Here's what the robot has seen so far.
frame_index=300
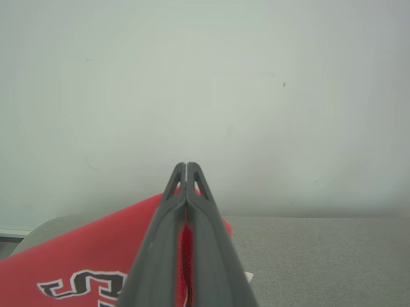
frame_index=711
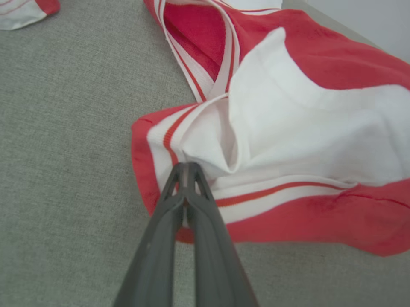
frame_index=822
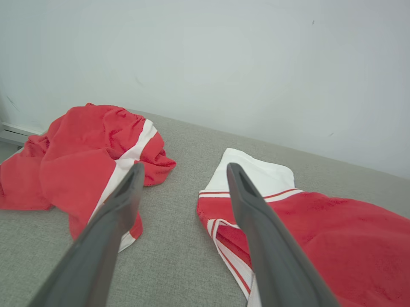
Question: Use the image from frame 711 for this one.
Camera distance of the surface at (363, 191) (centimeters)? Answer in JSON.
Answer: {"result_cm": 15.9}

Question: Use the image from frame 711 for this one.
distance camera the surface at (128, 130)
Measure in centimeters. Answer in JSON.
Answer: {"result_cm": 12.5}

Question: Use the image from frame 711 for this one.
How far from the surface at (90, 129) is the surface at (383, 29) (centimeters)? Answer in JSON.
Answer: {"result_cm": 70.9}

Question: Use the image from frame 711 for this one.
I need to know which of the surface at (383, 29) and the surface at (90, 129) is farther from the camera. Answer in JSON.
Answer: {"result": "surface at (383, 29)"}

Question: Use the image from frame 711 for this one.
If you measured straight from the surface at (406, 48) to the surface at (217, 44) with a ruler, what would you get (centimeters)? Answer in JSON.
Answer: {"result_cm": 66.6}

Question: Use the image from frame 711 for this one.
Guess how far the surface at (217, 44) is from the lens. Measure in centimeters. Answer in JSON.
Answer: {"result_cm": 16.0}

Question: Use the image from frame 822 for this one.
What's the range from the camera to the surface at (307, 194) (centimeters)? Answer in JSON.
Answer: {"result_cm": 28.7}

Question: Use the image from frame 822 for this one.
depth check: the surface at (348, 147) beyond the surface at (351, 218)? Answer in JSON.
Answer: {"result": true}

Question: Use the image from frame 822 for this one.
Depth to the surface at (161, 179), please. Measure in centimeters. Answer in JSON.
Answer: {"result_cm": 26.6}

